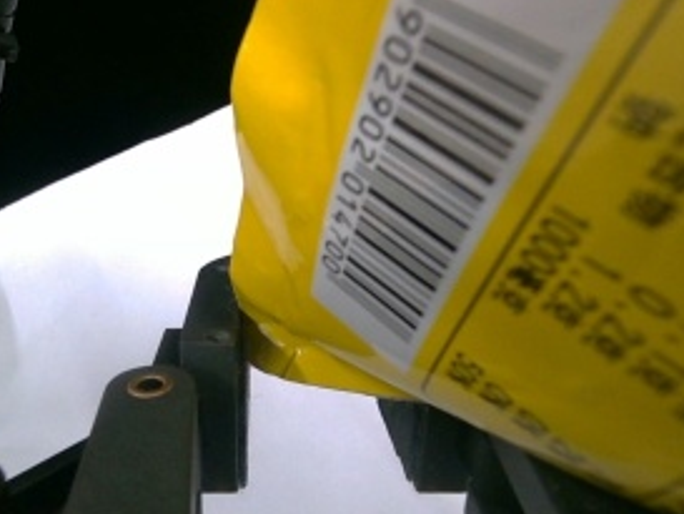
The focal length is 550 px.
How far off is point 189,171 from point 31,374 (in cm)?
16.9

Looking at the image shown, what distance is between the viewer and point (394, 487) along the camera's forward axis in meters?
0.205

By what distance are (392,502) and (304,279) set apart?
0.157m

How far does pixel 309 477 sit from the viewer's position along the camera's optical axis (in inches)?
8.26

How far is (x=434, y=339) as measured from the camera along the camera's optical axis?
0.063 m

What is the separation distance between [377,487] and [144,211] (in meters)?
0.225

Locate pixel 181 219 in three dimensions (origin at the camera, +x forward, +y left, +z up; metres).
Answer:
(0.329, 0.100, 0.023)

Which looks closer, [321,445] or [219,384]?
[219,384]

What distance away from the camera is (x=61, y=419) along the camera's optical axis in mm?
237

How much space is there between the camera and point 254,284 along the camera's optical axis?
0.268ft

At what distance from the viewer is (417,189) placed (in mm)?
57

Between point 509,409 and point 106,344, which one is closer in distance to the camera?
point 509,409

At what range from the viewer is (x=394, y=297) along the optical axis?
0.064m

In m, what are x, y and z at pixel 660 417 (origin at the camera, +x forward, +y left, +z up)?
(0.052, -0.028, -0.014)

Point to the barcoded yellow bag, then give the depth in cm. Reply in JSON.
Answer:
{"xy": [549, 171], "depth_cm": 4.9}

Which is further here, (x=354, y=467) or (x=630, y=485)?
(x=354, y=467)

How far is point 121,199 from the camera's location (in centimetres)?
34.8
